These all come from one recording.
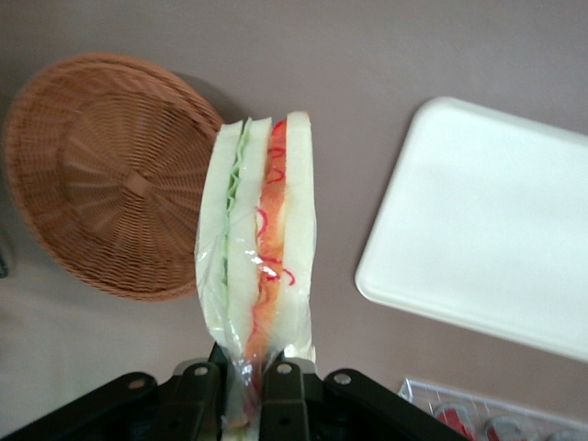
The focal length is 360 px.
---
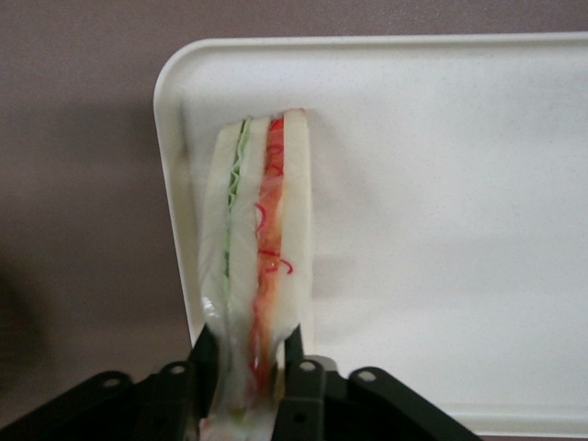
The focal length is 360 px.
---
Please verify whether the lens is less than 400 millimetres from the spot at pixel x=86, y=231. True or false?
true
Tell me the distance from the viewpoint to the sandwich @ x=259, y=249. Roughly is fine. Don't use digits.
one hundred forty-five millimetres
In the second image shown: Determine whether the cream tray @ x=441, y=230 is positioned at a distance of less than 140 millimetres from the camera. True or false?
false
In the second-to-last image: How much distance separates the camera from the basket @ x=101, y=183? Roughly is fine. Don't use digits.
four hundred fifty-three millimetres
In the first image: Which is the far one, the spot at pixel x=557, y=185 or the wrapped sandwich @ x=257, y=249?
the spot at pixel x=557, y=185
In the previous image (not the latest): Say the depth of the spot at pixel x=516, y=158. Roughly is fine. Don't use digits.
four hundred four millimetres
